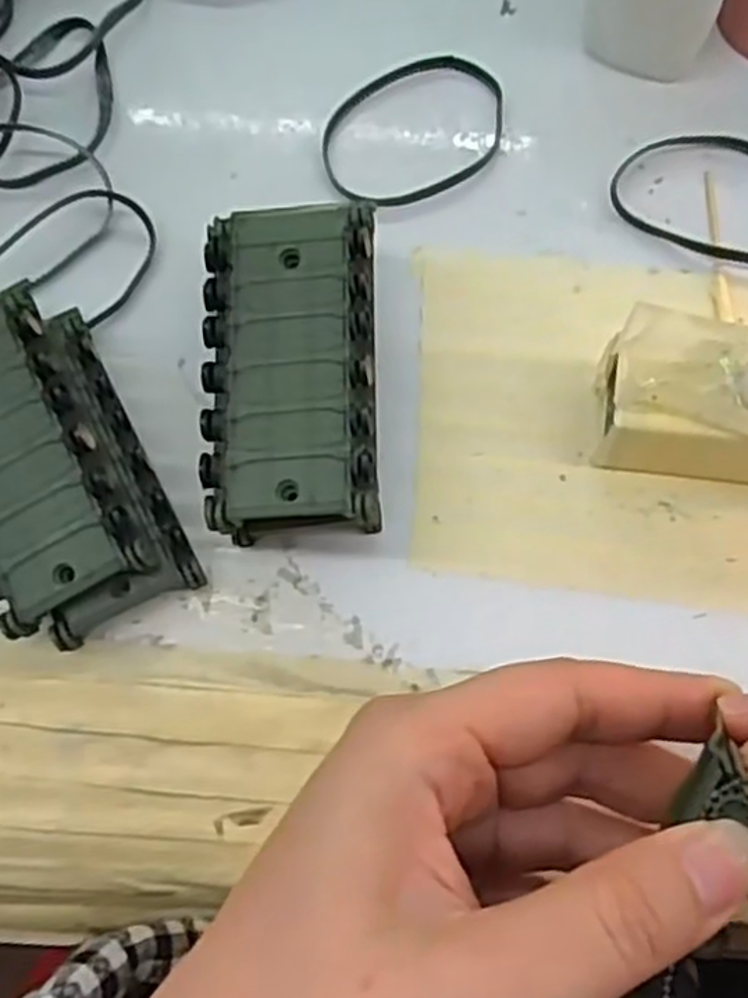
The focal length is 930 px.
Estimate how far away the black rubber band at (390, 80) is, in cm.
31.5
